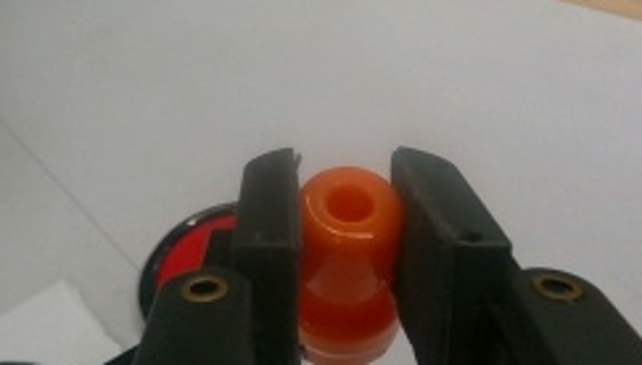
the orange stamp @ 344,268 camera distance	92 millimeters.
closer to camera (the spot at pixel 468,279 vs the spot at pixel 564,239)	The spot at pixel 468,279.
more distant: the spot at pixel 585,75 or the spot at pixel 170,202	The spot at pixel 585,75.
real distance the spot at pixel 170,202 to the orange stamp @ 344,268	171 millimeters.
